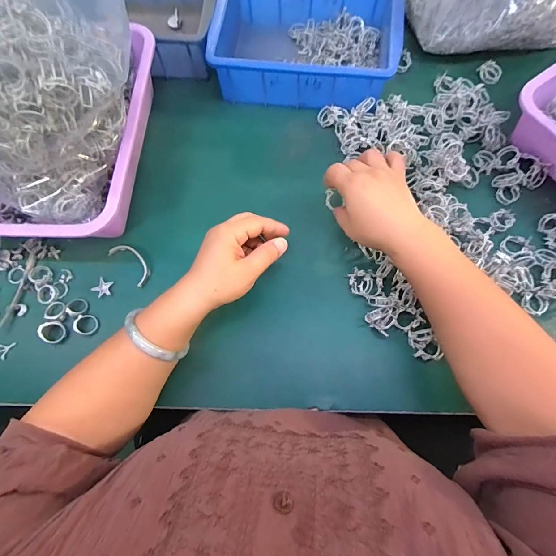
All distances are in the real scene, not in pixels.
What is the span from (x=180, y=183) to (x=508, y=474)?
17.81 inches

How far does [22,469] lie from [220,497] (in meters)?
0.152

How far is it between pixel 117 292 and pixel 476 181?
1.548 ft

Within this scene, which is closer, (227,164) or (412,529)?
(412,529)

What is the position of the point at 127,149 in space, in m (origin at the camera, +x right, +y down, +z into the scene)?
(-0.167, -0.142, 0.356)

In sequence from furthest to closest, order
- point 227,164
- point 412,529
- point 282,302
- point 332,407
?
point 227,164 > point 282,302 > point 332,407 > point 412,529

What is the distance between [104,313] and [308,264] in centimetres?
25.2

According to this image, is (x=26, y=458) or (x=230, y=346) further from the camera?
(x=230, y=346)

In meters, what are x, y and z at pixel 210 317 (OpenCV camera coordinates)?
(-0.082, 0.048, 0.389)

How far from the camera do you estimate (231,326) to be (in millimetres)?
385

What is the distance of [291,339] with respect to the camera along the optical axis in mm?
371

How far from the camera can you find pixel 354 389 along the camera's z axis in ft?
1.155

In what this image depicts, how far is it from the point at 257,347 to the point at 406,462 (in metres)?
0.190

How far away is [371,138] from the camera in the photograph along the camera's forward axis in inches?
16.36

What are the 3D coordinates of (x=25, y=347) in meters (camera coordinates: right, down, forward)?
(-0.294, 0.081, 0.373)

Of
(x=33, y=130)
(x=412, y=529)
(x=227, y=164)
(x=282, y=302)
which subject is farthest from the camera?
(x=227, y=164)

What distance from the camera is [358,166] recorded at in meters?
0.336

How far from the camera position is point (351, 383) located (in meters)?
0.354

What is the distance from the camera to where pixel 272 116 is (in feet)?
1.533

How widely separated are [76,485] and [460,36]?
65.8cm

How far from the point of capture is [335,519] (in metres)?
0.204

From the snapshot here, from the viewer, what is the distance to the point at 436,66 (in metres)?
0.473
